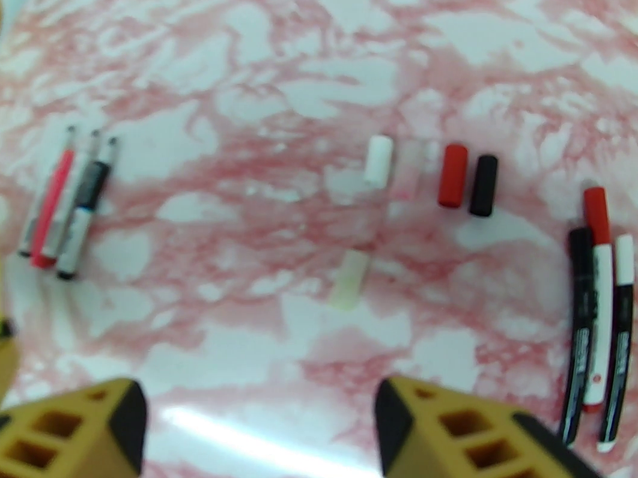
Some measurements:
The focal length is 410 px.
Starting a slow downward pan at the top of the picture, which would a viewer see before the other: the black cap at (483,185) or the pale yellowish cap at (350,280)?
The black cap.
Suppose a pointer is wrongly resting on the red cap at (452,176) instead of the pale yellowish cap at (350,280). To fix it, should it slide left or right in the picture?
Left.
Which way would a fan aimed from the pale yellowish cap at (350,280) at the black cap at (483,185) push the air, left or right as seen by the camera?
Right.
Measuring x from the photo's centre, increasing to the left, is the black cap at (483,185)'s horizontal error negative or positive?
Negative.
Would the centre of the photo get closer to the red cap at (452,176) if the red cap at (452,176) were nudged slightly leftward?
Yes.
